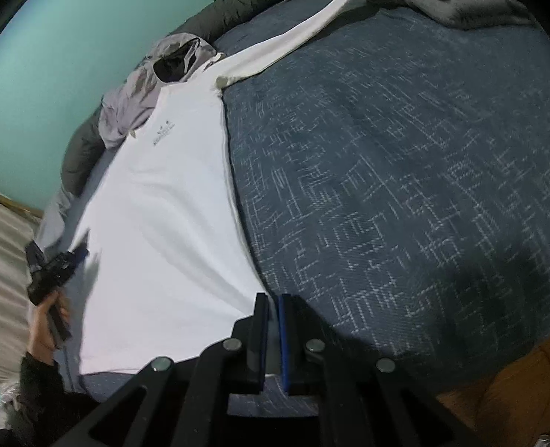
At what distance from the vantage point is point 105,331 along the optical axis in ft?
0.782

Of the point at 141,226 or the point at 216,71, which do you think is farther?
the point at 216,71

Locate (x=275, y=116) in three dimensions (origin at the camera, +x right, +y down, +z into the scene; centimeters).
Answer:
(0.1, -10.6, 20.9)

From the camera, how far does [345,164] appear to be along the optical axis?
141mm

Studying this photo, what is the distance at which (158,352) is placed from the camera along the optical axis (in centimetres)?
16.0

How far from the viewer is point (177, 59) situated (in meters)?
0.569

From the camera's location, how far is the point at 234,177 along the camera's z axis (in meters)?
0.203

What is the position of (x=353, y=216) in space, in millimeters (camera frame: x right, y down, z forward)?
(44, -4, 123)

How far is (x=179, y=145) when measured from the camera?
31.5 centimetres

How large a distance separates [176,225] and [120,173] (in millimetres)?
415

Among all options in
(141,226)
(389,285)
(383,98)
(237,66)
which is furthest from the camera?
(237,66)

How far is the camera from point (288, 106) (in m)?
0.206

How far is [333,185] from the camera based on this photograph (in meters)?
0.139

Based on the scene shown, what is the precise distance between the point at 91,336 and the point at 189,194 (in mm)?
327

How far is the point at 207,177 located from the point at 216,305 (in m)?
0.130

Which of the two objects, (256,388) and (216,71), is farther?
(216,71)

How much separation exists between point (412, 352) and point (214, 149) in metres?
0.252

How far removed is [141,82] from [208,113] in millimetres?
554

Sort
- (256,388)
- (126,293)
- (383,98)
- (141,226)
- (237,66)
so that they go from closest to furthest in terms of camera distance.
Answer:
(256,388), (383,98), (126,293), (141,226), (237,66)

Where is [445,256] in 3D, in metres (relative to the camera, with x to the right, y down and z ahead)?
(0.083, 0.014, 0.087)

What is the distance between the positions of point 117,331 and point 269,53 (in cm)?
48.3

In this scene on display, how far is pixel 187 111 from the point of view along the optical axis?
37.1cm
